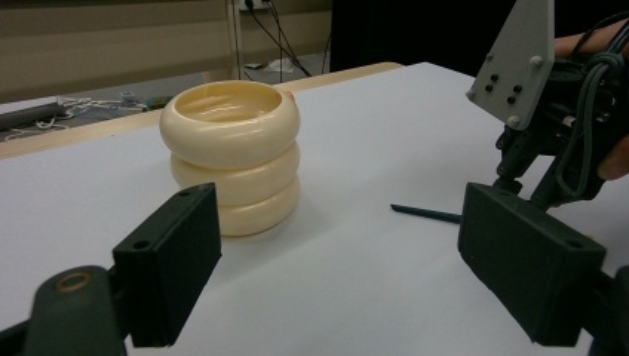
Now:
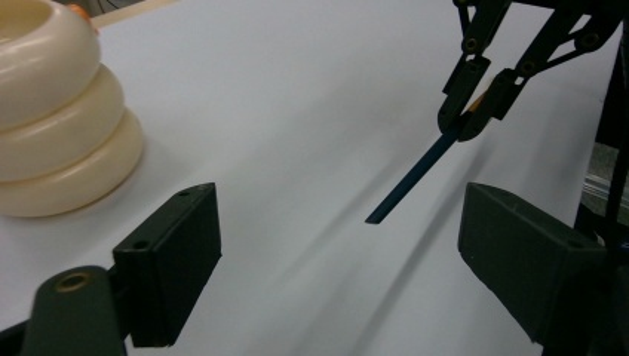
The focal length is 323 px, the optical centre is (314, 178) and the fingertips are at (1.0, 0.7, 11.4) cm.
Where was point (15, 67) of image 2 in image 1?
[262, 130]
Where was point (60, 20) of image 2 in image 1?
[284, 103]
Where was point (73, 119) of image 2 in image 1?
[274, 168]
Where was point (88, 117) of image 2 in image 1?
[280, 169]
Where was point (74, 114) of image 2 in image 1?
[275, 166]
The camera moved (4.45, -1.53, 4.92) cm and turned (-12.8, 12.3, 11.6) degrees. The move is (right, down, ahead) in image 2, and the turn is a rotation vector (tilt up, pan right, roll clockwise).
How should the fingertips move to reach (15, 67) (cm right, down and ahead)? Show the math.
Same point in image 1: (262, 130)
Lens distortion: small
Without the rotation = (262, 130) rotated by (12.8, -12.3, -11.6) degrees = (164, 68)
Disparity in x = 164 − 15 = 149 px
Pixels from centre = 164 − 314 = -150 px
Depth = (focal length × move right − pixels from centre × move ahead) ÷ disparity = (323 × 4.45 − (-150) × 4.92) ÷ 149 = (1437.35 − (-738)) ÷ 149 = 2175.35 ÷ 149 = 14.6 cm
Right of the camera = (x − centre x) × depth ÷ focal length = (15 − 314) × 14.6 ÷ 323 = -13.5 cm
Down from the camera = (y − centre y) × depth ÷ focal length = (67 − 178) × 14.6 ÷ 323 = -5.0 cm
From the fingertips = (right, down, depth) − fingertips = (-13.5, -5.0, 14.6) − (1.0, 0.7, 11.4) = (-14.5, -5.7, 3.2) cm
Between the fingers? no
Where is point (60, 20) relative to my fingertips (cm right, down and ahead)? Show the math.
Same point in image 1: (284, 103)
Lens distortion: small
Without the rotation = (284, 103) rotated by (12.8, -12.3, -11.6) degrees = (181, 32)
Disparity in x = 181 − 60 = 121 px
Pixels from centre = 181 − 314 = -133 px
Depth = (focal length × move right − pixels from centre × move ahead) ÷ disparity = (323 × 4.45 − (-133) × 4.92) ÷ 121 = (1437.35 − (-654.36)) ÷ 121 = 2091.71 ÷ 121 = 17.3 cm
Right of the camera ≈ -13.8 cm
Down from the camera ≈ -8.6 cm
From the fingertips = (right, down, depth) − fingertips = (-13.8, -8.6, 17.3) − (1.0, 0.7, 11.4) = (-14.8, -9.3, 5.9) cm
Between the fingers? no
